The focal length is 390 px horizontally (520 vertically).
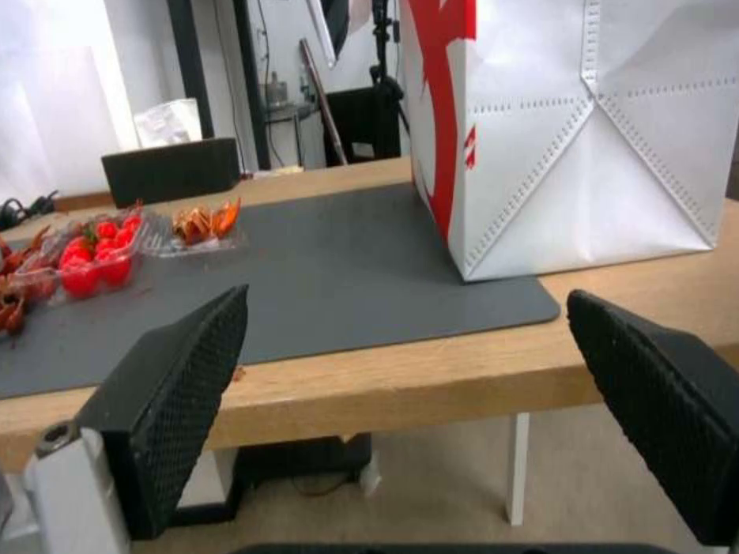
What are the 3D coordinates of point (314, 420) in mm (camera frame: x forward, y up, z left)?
(222, -62, 32)

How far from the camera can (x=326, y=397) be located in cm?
21.8

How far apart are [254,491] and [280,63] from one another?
2.152 m

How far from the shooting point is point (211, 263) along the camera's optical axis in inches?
16.45

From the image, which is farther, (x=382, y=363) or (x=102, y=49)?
(x=102, y=49)

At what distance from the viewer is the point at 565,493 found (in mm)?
1084

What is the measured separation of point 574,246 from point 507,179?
70 millimetres

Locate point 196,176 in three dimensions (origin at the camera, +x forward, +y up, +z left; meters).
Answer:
(0.765, 0.150, 0.343)

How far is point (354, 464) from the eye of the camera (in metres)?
1.192

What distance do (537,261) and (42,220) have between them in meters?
0.909

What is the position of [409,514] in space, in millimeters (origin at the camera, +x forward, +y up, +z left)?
(1092, -512, -114)

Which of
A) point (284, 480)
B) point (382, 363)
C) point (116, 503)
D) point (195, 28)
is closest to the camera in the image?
point (116, 503)

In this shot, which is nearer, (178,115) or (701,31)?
(701,31)

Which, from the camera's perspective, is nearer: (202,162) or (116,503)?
(116,503)

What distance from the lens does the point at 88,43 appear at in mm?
763

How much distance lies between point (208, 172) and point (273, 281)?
0.495 meters

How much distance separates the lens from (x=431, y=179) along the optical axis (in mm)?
360

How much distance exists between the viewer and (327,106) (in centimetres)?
259.5

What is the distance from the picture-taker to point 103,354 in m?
0.287

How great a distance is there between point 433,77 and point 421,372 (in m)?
0.193

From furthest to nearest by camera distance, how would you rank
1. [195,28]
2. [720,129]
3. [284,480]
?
[284,480] → [195,28] → [720,129]

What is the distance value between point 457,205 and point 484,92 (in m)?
0.064

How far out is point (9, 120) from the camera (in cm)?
81.8
